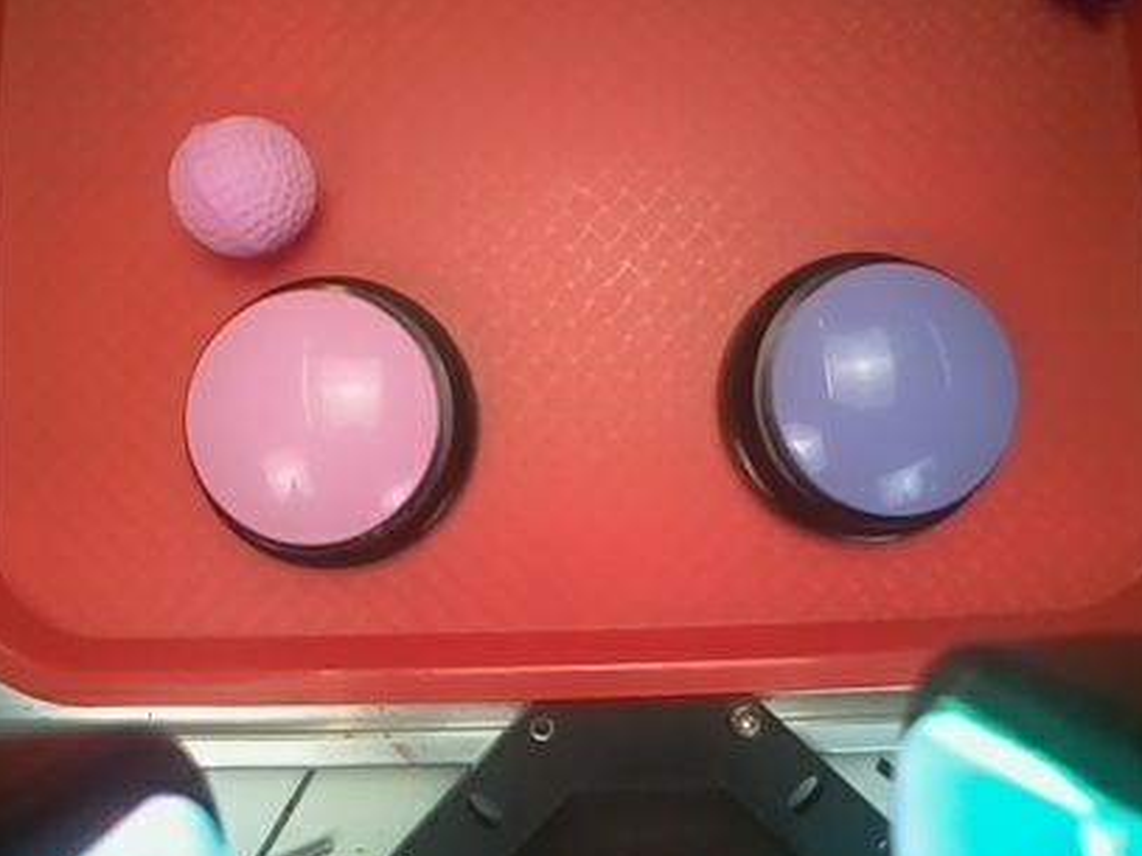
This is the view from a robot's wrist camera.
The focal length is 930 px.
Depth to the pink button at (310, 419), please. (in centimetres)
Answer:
~25.1 cm
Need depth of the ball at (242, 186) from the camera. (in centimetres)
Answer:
~25.7 cm
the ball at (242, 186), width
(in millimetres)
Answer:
~41 mm
